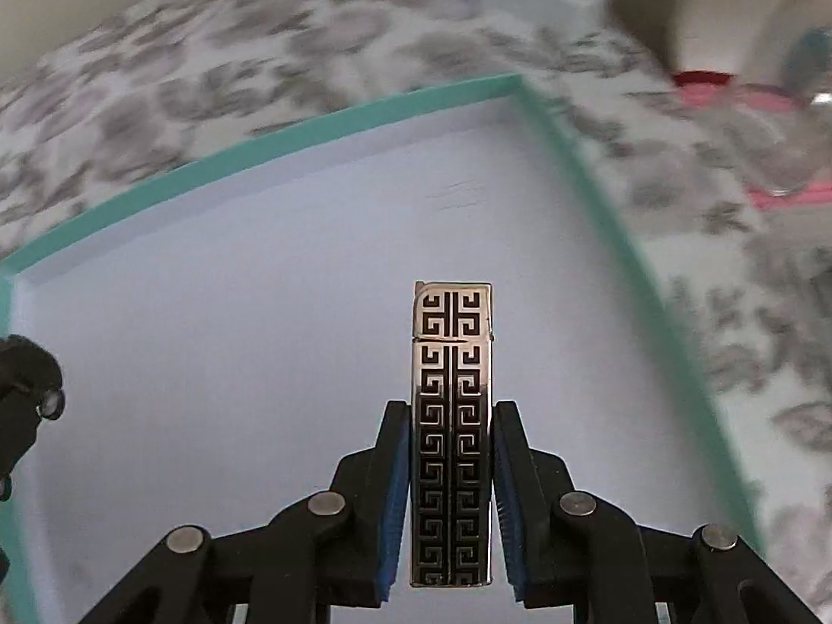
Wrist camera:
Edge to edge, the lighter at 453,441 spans 0.7 in.
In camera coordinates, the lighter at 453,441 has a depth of 4.3 in.
